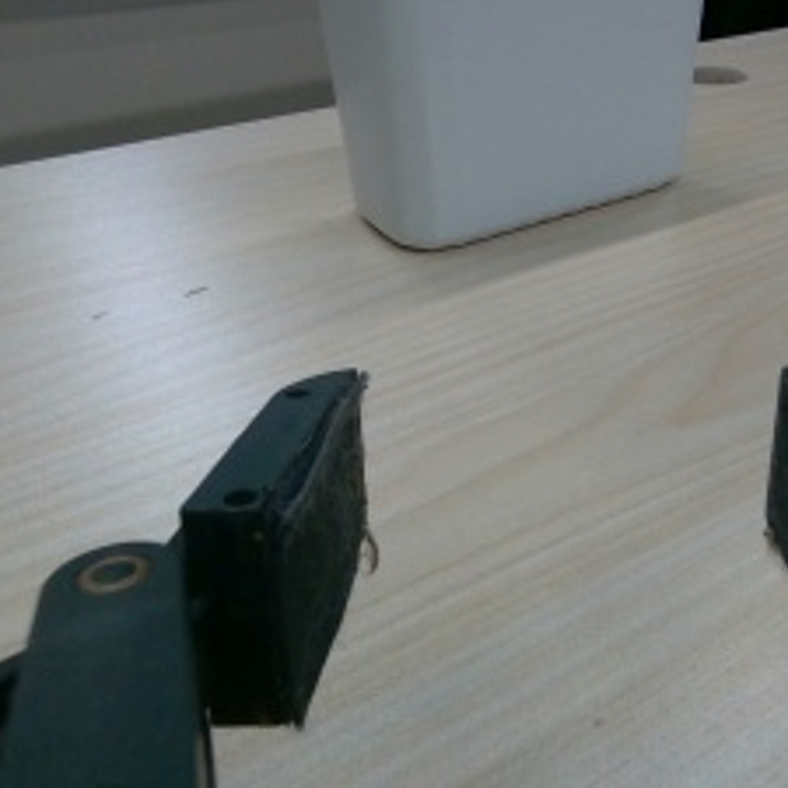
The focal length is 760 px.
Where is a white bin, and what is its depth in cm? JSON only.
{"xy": [513, 50], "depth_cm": 26.1}
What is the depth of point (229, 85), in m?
1.500
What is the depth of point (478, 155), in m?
0.276
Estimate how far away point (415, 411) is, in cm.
21.2
